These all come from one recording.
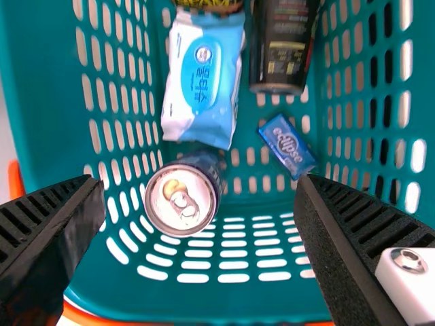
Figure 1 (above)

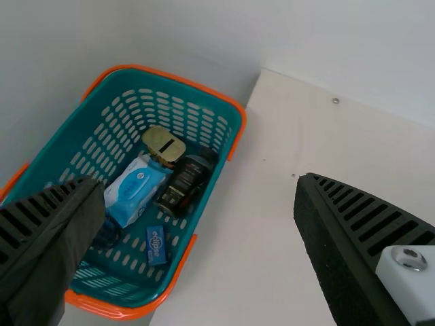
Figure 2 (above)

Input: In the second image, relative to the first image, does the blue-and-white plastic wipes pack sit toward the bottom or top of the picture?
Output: bottom
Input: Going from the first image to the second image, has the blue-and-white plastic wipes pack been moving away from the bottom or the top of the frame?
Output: the top
